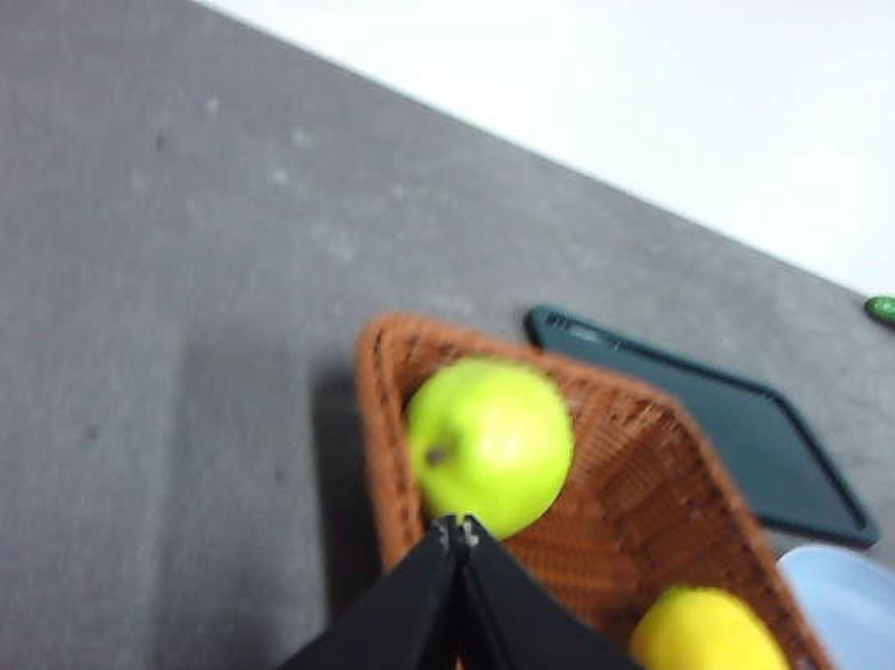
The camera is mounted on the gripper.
direction to move the light blue plate near (x=889, y=641) to reach the lemon near (x=700, y=633), left or right: left
As viewed by the camera, the brown wicker basket near (x=650, y=516) sits, relative to the gripper fingers, on the right.
the on-screen vertical direction for getting the green apple near (x=487, y=422) to the light blue plate near (x=889, y=641) is down
For the green apple near (x=487, y=422) versus the lemon near (x=700, y=633) in the camera frame, the vertical direction is up.
Considering only the image's vertical axis, the way the light blue plate near (x=889, y=641) lies from the brown wicker basket near (x=650, y=516) is down.
